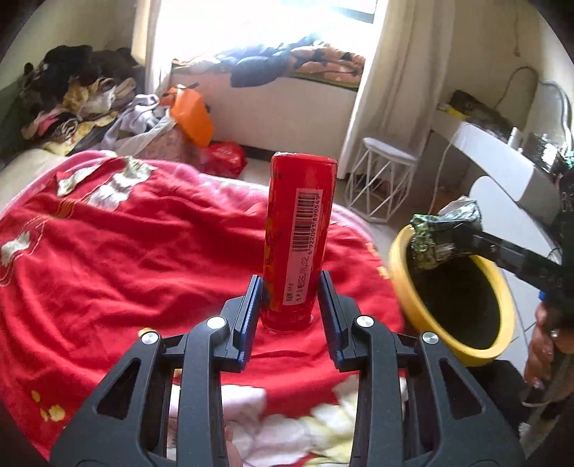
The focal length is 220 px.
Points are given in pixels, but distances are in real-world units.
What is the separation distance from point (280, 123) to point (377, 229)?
3.083 ft

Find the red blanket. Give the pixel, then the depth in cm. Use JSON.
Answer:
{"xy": [125, 251], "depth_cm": 21.7}

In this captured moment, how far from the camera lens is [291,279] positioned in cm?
9.9

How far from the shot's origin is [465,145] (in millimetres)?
706

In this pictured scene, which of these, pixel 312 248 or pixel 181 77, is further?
pixel 181 77

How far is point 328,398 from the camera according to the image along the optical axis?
0.141 metres

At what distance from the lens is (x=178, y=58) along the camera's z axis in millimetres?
1222

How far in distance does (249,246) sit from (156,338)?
186 millimetres

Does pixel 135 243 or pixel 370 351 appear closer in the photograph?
pixel 370 351

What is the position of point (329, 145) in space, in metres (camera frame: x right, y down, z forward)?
(0.288, -0.563, 1.416)

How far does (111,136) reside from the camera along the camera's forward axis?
0.924 metres

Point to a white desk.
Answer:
[502,168]

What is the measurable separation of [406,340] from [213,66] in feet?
5.657

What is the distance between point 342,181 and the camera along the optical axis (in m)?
1.495

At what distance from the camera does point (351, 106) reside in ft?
3.938

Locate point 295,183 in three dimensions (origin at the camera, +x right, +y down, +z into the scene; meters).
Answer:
(0.003, -0.018, 0.086)

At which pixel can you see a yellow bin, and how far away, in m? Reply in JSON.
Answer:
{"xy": [398, 272], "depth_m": 0.247}

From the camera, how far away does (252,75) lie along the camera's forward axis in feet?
3.785

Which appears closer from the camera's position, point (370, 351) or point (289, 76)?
point (370, 351)

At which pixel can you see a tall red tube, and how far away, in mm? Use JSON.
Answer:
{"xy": [297, 234], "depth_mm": 92}

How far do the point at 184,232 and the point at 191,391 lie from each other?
227mm
